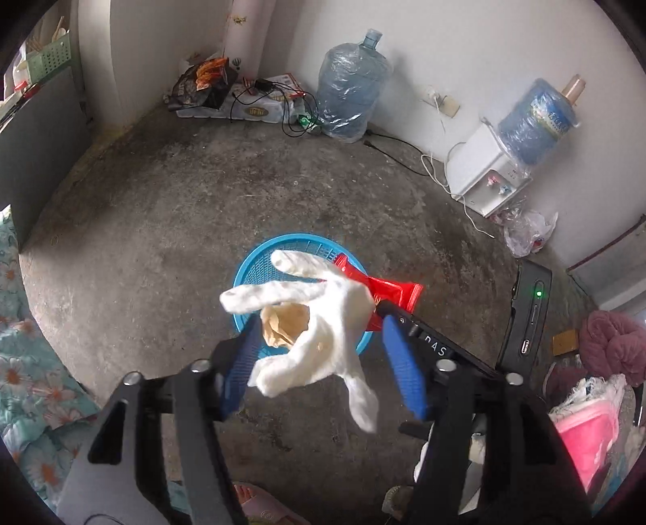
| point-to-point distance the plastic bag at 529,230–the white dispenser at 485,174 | 21.4 inches. |
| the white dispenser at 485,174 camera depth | 34.6 inches. |
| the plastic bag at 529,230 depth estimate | 41.6 inches. |
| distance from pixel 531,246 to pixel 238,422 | 61.8 inches. |
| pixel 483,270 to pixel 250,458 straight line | 42.6 inches. |
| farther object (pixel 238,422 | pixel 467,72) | Pixel 467,72. |
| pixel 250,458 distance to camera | 16.5 inches. |
